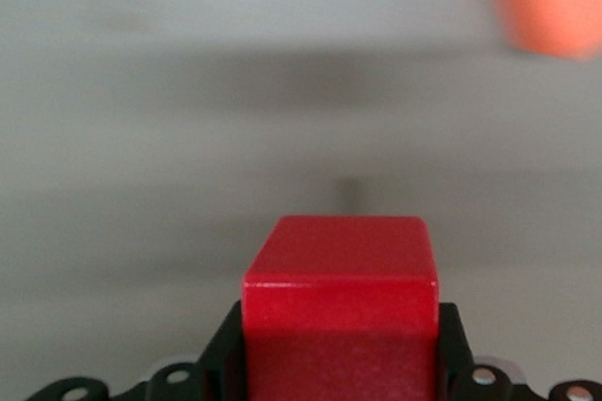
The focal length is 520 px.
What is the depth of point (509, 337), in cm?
28.6
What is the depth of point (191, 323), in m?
0.26
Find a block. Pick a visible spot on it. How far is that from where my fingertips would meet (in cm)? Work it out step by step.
Where the fingertips would meet: pixel (344, 329), depth ≈ 16.4 cm
Block: pixel (338, 288), depth ≈ 13.5 cm
Forward = object depth - fingertip depth = 13.5 - 16.4 = -2.9 cm
Right of the fingertips ≈ 0.0 cm
Down from the fingertips ≈ -2.2 cm
Straight-line distance = √(forward² + right² + down²) = √((-2.9)² + 0.0² + (-2.2)²) = 3.6 cm
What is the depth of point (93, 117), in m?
0.23
